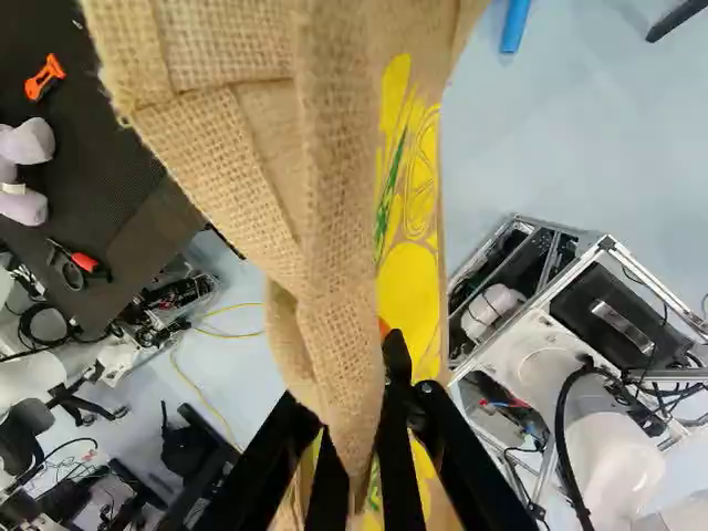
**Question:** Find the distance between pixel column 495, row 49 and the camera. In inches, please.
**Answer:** Depth: 34.1 in.

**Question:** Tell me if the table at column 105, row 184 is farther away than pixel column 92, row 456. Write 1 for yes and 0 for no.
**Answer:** 0

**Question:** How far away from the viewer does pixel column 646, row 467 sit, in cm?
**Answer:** Looks like 33.8 cm.

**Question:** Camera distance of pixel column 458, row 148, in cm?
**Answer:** 97.7 cm from the camera.

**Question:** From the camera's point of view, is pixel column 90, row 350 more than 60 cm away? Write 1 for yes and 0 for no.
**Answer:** 1

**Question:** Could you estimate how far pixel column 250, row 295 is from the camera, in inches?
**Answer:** About 51.4 in from the camera.

